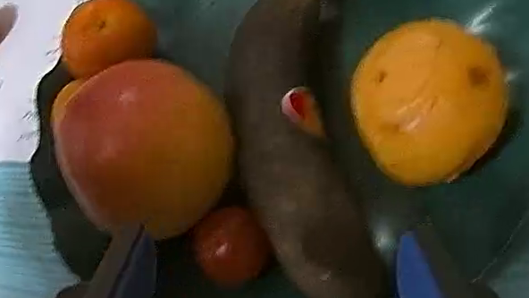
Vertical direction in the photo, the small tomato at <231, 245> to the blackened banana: up.
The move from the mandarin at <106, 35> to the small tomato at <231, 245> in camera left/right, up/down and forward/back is 6 cm to the right, 8 cm down and 6 cm back.
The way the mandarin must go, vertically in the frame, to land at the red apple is down.
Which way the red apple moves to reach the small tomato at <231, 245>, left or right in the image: right.
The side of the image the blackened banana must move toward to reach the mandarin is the left.
